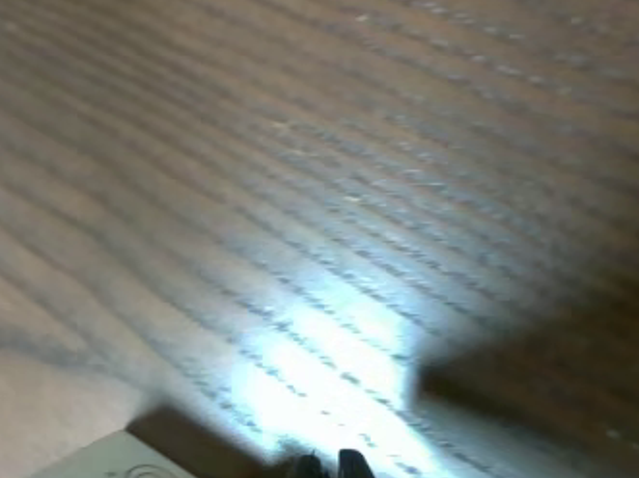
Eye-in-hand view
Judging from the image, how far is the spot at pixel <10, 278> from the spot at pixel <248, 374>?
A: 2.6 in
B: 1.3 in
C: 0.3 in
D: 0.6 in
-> A: 2.6 in
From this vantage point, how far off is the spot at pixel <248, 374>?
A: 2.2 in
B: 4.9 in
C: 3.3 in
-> B: 4.9 in
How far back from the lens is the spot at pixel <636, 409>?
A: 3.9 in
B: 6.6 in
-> A: 3.9 in
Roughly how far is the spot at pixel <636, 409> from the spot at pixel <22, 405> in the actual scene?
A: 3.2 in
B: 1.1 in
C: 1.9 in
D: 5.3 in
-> D: 5.3 in
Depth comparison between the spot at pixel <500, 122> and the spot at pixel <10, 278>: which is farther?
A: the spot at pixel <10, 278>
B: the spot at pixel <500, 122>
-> A: the spot at pixel <10, 278>
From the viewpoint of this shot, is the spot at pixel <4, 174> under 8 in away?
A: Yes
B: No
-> A: Yes
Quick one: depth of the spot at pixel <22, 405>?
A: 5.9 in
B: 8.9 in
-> A: 5.9 in
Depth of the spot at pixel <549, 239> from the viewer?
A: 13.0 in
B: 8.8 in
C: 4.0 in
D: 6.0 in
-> C: 4.0 in
